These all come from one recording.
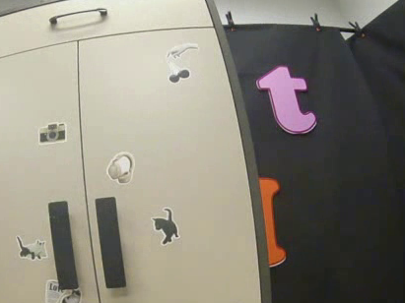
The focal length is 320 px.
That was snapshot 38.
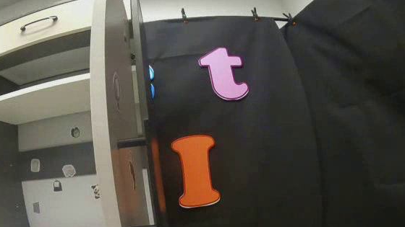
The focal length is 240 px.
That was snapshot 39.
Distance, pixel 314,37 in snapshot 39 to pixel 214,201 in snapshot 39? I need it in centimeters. 53.2 cm
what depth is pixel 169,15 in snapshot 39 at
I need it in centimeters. 72.4 cm
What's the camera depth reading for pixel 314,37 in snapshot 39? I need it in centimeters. 53.2 cm
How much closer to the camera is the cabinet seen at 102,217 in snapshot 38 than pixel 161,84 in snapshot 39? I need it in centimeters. 11.7 cm
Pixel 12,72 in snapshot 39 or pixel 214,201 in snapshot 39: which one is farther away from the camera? pixel 214,201 in snapshot 39
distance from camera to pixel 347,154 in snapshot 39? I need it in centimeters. 45.2 cm
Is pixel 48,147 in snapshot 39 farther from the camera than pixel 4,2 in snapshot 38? no
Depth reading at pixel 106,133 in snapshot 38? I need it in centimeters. 47.9 cm
